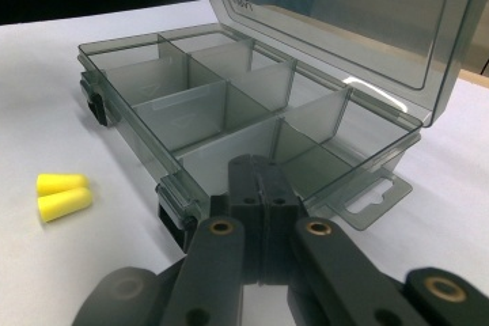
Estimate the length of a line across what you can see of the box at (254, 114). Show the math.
Physical size ≈ 20.5 cm
Opposite edges: (95, 114), (439, 114)
Size in pixels = 439 - 95 = 344 px
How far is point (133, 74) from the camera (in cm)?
19.9
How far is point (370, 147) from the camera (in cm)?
19.0
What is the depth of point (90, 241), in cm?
14.1
